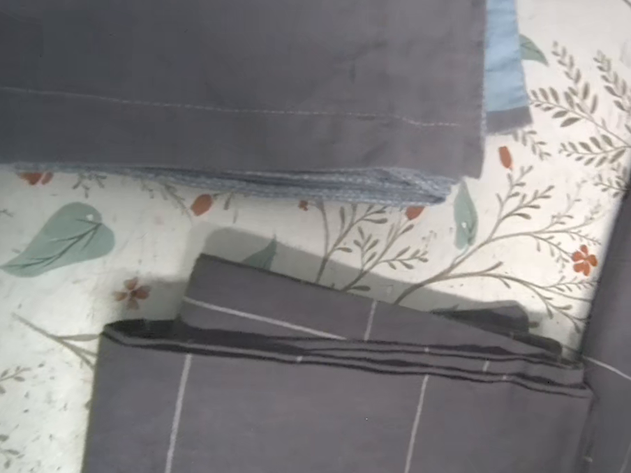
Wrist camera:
From where this photo was taken, how far away is the point at 142,91 (millimetres)? 159
Report the depth value at the point at 21,185. [millimetres] 175
How much distance separates the camera from the point at 236,287 (millimetres)? 176
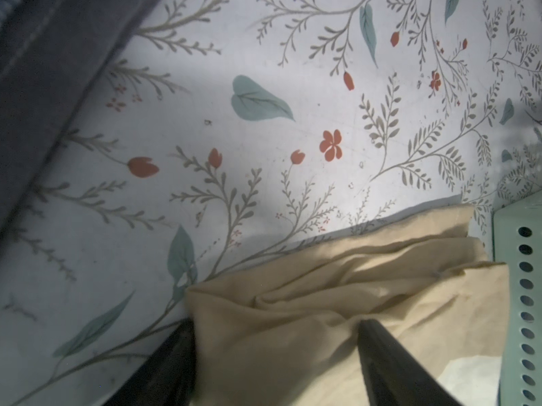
From where this photo was taken, how far away is the point at 116,379 (millimetres)? 88
Report the depth value at the point at 473,147. [millimetres] 187
How much distance separates the camera from the point at 216,44 (millimetres)? 97
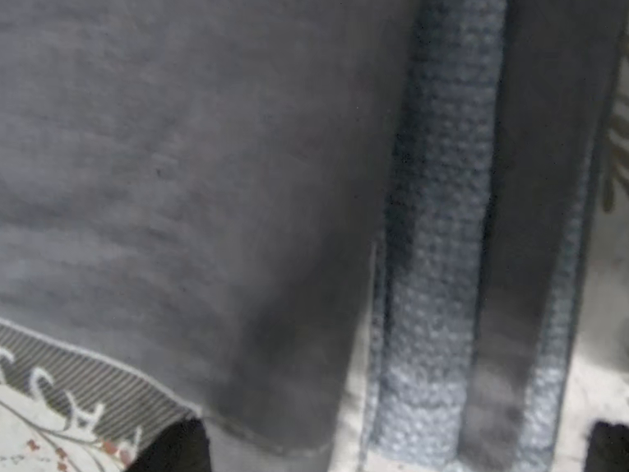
From where this photo was taken, how far away is the point at 12,27 (millimetres)? 107
Report the depth value at the point at 427,57. [millimetres] 89
How much distance separates the camera from the point at 518,5 (millimetres)? 83
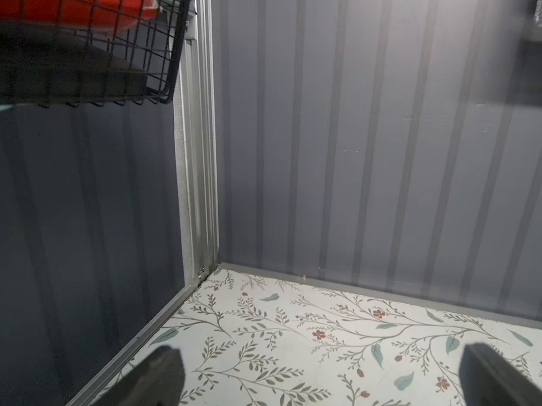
From where this photo was taken, how far away is the point at 87,337 (millimetres)? 365
Report the depth value at the point at 271,262. [millimetres] 526
How much distance separates the camera from the point at 408,175 (millimetres)? 402
